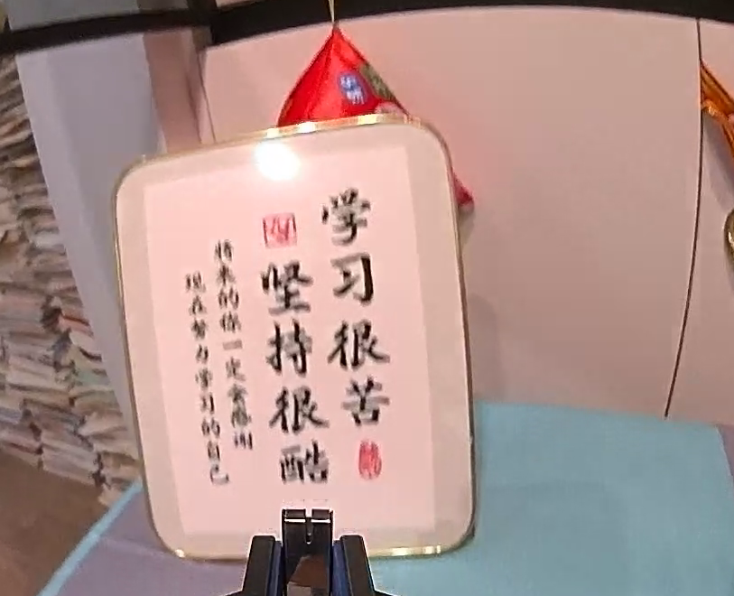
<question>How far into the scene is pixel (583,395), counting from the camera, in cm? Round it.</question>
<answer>Roughly 59 cm</answer>
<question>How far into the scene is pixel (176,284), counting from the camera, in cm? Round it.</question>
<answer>Roughly 30 cm</answer>
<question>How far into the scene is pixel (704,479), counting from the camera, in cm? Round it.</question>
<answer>Roughly 32 cm</answer>
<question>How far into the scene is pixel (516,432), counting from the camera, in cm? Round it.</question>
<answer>Roughly 39 cm</answer>
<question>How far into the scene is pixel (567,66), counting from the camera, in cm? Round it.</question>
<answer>Roughly 46 cm</answer>
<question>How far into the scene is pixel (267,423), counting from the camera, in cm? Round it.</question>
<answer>Roughly 29 cm</answer>
